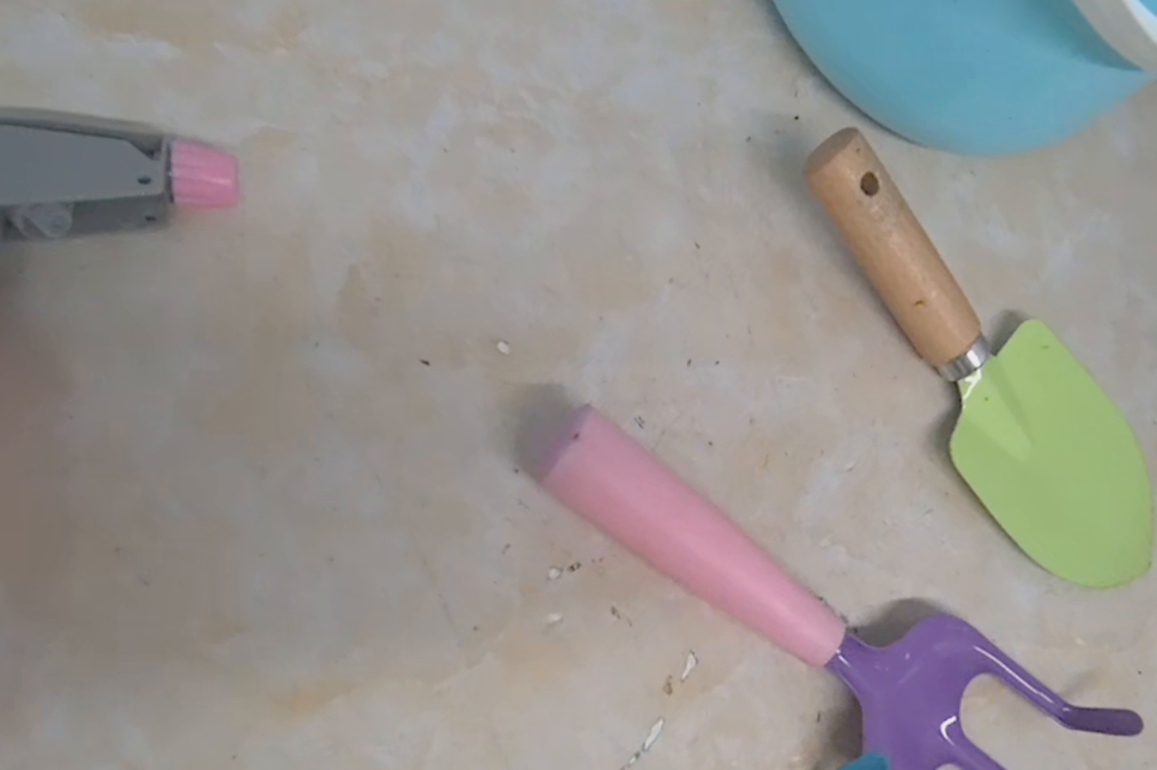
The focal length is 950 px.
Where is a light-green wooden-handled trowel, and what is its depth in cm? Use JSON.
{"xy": [1049, 460], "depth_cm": 34.2}
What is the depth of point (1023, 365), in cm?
34.3
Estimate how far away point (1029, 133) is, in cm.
32.0
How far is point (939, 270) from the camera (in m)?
0.31
